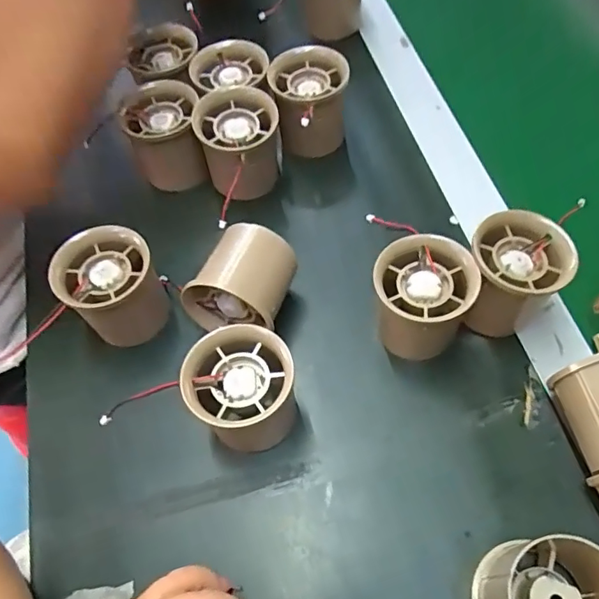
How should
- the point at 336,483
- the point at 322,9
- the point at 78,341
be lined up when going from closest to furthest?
the point at 336,483 → the point at 78,341 → the point at 322,9

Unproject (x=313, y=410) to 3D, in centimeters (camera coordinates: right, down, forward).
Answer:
(0.8, 6.6, 28.8)

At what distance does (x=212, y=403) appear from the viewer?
0.247m

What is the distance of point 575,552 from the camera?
0.216 meters

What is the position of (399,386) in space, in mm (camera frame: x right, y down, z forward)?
(60, 53, 292)

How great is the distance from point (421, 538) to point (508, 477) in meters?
0.058

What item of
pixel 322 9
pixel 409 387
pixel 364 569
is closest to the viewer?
pixel 364 569

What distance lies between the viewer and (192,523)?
0.839ft

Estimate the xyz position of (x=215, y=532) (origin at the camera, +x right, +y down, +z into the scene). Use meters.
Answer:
(-0.044, 0.123, 0.251)

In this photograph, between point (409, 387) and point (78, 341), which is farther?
point (78, 341)

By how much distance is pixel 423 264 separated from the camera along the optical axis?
11.11 inches

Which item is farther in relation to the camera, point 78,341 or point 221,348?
point 78,341

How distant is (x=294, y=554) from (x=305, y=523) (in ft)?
0.053

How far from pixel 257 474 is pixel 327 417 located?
52mm

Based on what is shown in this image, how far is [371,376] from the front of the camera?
0.298 metres

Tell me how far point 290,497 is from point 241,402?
2.42 inches

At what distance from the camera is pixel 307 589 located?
234 millimetres

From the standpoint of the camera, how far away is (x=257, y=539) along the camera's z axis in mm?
247

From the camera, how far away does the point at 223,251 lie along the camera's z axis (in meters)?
0.296

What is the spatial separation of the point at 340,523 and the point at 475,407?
0.102 meters

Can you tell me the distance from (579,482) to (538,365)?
7.0cm

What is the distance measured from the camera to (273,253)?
29.9 centimetres
